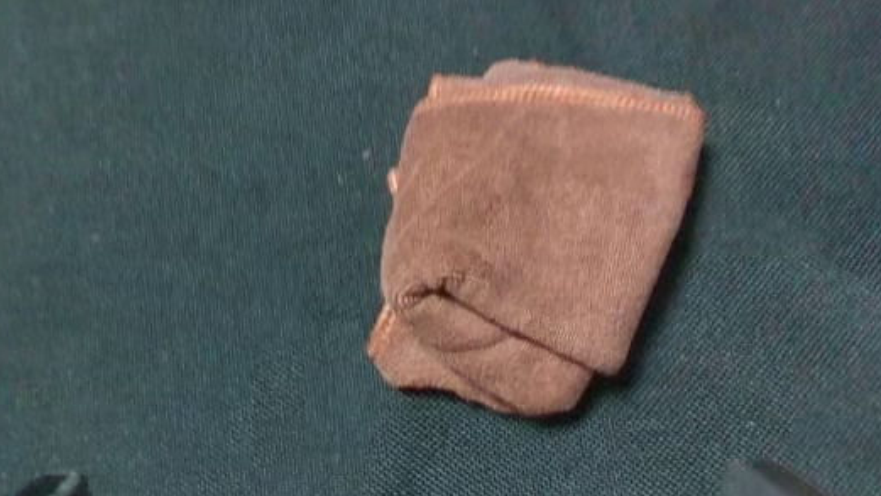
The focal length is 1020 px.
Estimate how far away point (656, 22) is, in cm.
37.6
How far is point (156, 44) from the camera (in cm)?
38.4
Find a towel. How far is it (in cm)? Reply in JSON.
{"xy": [541, 180], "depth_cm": 32.1}
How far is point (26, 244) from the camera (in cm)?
36.9
